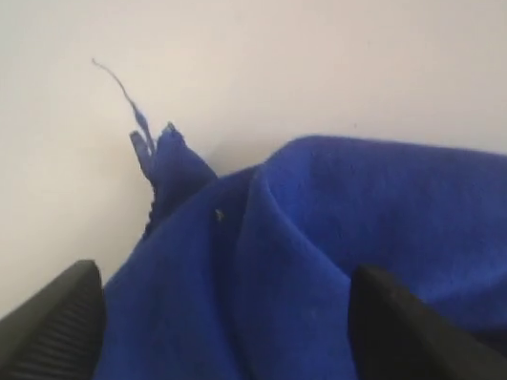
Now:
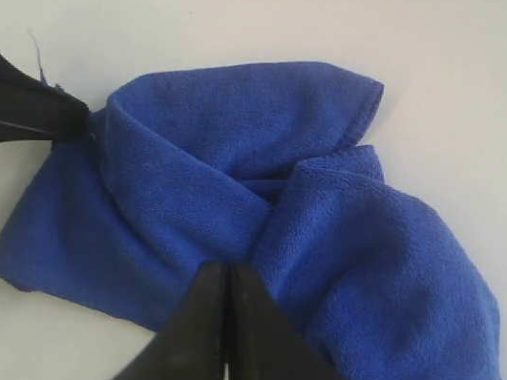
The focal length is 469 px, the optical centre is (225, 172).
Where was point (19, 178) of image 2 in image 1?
[98, 226]
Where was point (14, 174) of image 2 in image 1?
[92, 219]
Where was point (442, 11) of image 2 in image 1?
out of view
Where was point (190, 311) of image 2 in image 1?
on the gripper
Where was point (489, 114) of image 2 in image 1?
out of view
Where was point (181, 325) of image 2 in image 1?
on the gripper
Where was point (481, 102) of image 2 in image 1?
out of view
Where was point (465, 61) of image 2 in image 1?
out of view
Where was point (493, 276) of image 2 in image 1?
out of view
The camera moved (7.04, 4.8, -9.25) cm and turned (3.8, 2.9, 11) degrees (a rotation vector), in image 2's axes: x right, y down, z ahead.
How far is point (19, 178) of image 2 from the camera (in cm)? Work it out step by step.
Match in image 1: (98, 226)
Lens distortion: small
Corrected for the turn = (98, 226) rotated by (-3.8, -2.9, -11) degrees = (87, 285)
Shift in y = 285 - 178 = 107 px
Pixels from centre = 285 - 172 = 113 px
Depth = (focal length * move down - pixels from centre * move ahead) / shift = (469 * 4.8 - 113 * (-9.25)) / 107 = (2251.2 - (-1045.25)) / 107 = 3296.45 / 107 = 30.8 cm
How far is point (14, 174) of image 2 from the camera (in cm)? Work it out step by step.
Match in image 1: (92, 219)
Lens distortion: small
Corrected for the turn = (92, 219) rotated by (-3.8, -2.9, -11) degrees = (79, 279)
Shift in y = 279 - 174 = 105 px
Pixels from centre = 279 - 172 = 107 px
Depth = (focal length * move down - pixels from centre * move ahead) / shift = (469 * 4.8 - 107 * (-9.25)) / 105 = (2251.2 - (-989.75)) / 105 = 3240.95 / 105 = 30.9 cm
